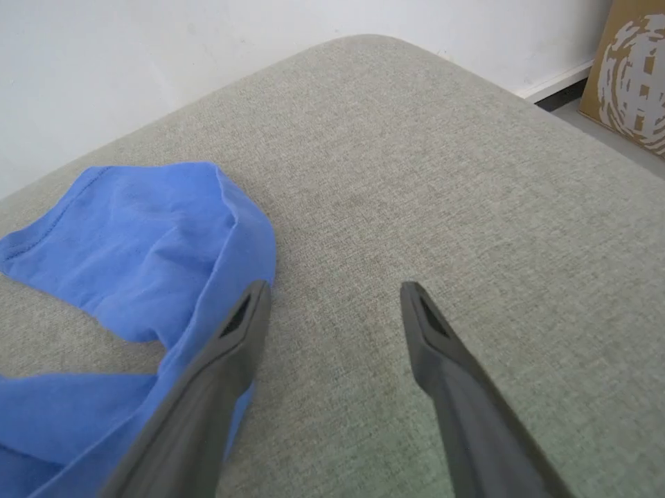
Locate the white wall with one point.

<102, 54>

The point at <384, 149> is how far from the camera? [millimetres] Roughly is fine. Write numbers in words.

Two hundred two millimetres.

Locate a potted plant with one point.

Not visible.

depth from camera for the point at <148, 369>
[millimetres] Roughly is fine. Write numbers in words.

One hundred forty-one millimetres.

